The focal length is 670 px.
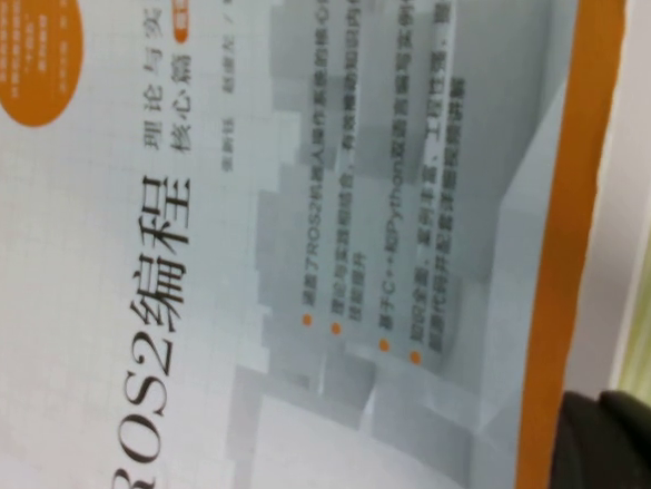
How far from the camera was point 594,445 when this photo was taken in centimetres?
9.5

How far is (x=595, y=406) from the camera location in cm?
10.8

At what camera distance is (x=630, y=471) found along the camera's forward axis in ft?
0.288

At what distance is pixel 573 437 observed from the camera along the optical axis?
100 mm

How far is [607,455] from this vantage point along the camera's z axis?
0.092 metres
